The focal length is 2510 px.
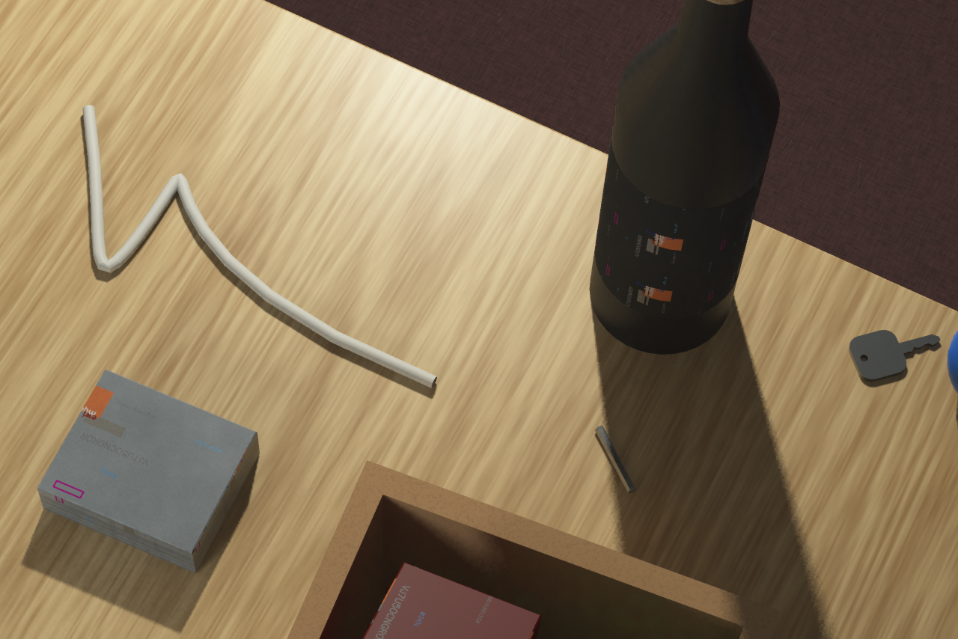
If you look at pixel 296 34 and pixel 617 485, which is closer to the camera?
pixel 617 485

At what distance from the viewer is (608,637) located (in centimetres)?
119.0

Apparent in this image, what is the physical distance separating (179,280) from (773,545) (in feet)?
1.119

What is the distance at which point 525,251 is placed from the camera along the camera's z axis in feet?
4.409

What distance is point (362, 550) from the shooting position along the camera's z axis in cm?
114.2

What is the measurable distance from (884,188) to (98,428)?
1.330 meters

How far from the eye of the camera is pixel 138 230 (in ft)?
4.380

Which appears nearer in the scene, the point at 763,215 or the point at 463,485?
the point at 463,485

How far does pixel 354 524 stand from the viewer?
113.6 centimetres

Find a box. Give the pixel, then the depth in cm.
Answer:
(150, 471), 124.7 cm

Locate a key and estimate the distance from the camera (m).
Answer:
(884, 353), 1.318 m

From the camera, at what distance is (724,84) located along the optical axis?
1.125 meters

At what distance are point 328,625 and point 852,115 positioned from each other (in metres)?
1.461

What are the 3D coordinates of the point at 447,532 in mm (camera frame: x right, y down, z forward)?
(-14, 98, 1153)

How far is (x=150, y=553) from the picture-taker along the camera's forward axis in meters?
1.253

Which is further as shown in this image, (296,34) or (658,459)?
(296,34)

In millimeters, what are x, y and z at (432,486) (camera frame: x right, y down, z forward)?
(-21, 76, 1146)

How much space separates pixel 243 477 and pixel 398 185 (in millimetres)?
194

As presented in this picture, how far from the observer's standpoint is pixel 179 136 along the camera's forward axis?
1.371m
